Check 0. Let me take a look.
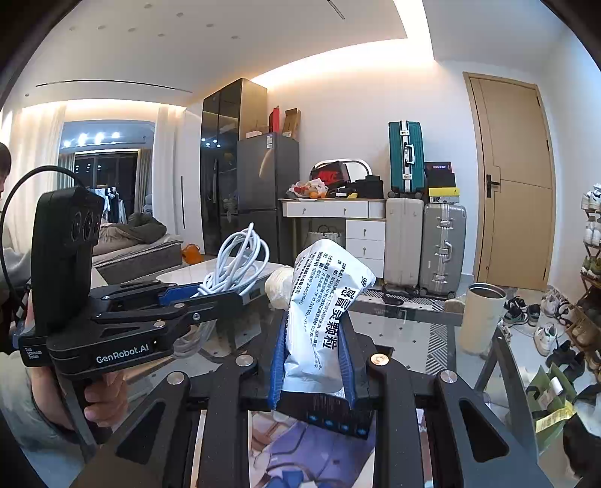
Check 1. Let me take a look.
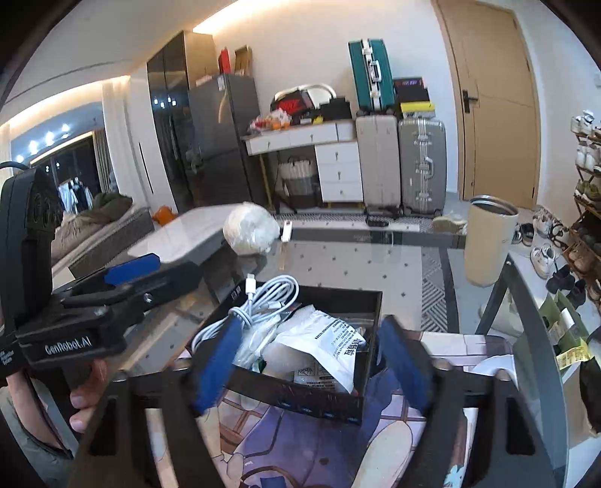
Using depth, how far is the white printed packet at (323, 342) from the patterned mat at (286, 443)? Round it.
0.1 m
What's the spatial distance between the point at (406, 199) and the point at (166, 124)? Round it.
2.7 m
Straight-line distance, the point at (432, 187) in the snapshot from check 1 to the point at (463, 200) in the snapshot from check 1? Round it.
0.7 m
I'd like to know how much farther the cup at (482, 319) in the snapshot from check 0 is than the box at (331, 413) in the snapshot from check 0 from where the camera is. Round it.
0.1 m
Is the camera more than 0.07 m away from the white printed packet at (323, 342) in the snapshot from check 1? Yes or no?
yes
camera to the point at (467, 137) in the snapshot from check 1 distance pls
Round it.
1.4 m
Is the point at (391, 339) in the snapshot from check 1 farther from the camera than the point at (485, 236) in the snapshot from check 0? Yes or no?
no
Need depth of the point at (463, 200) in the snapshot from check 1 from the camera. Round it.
1.8 m
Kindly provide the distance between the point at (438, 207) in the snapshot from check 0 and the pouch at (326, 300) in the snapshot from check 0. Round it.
1.7 m
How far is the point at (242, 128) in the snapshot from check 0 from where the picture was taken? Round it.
2.2 m
